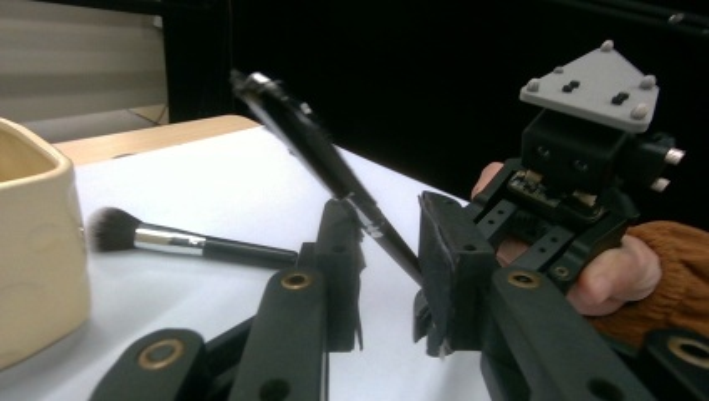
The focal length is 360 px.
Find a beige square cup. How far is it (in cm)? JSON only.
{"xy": [45, 296], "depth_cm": 18.4}
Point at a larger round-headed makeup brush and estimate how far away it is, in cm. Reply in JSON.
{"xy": [119, 233], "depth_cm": 27.2}
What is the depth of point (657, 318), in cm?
22.2
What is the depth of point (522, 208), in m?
0.199
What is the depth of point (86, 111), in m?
1.393
